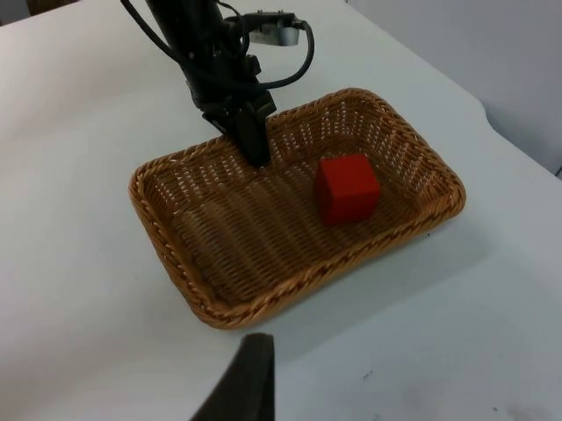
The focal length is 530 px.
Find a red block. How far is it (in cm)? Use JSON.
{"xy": [346, 184], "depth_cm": 51.3}
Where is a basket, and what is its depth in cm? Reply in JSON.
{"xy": [241, 240], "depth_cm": 53.2}
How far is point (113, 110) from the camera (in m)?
0.638
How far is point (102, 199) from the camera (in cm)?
56.1
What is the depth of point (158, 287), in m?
0.508
